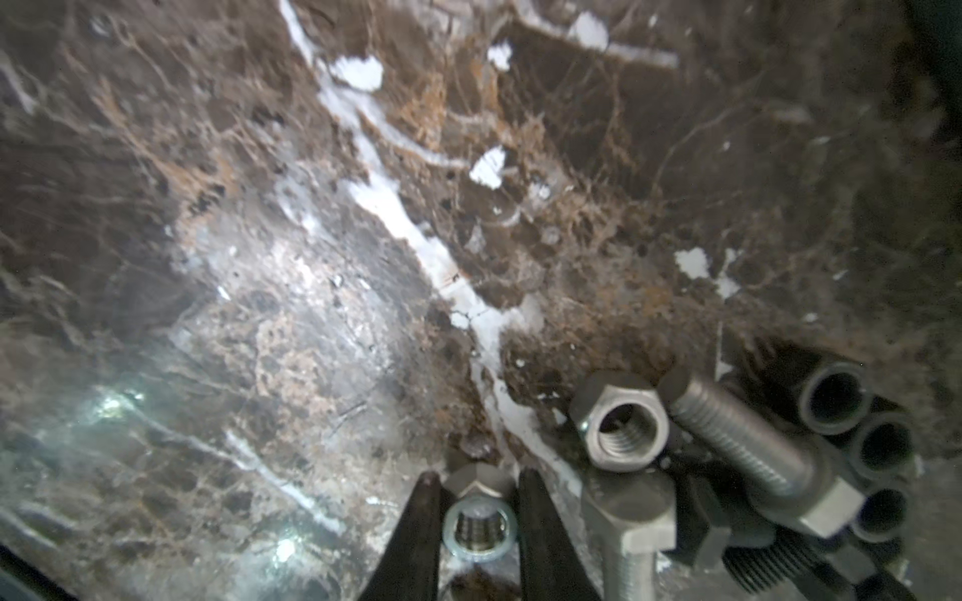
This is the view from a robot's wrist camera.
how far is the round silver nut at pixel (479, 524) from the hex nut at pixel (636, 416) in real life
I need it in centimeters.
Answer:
About 5.3cm apart.
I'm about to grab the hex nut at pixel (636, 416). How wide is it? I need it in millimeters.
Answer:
Close to 23mm.
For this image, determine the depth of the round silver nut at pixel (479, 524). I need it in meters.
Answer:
Close to 0.091m.
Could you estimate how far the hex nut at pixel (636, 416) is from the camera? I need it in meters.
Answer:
Looks like 0.100m.
